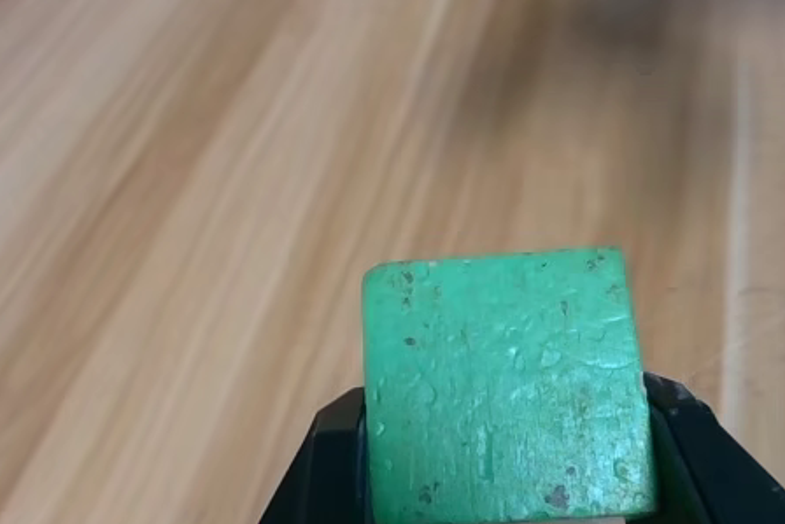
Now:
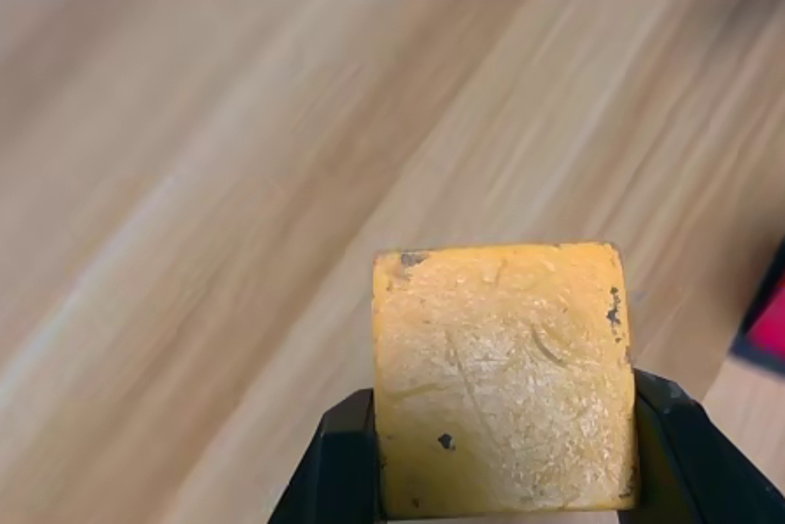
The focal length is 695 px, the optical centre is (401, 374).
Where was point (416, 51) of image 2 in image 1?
[74, 256]
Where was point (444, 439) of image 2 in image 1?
moved
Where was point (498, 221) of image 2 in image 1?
[178, 427]
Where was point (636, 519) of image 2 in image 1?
on the gripper
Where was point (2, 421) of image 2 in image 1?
out of view
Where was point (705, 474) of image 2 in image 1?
on the gripper
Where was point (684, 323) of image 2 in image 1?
hidden
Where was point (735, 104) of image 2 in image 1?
[401, 254]
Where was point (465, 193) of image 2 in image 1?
[139, 402]
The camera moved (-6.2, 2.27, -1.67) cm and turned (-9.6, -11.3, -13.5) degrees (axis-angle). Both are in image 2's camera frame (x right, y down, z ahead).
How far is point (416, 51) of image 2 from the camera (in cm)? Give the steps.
Same point in image 1: (74, 256)
Lens distortion: small
Corrected for the turn = (74, 256) rotated by (9.6, 11.3, 13.5) degrees = (265, 87)
Parallax in x = 265 - 416 = -151 px
Pixels from centre = 265 - 401 = -136 px
Depth = (focal length × move right - pixels from centre × move ahead) / parallax = (695 × (-6.2) - (-136) × (-1.67)) / (-151) = (-4309 - 227.12) / (-151) = -4536.12 / (-151) = 30.0 cm
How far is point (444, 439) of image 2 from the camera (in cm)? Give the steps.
Same point in image 1: it moved, so can't triangulate
Depth by eye ≈ 10.1 cm
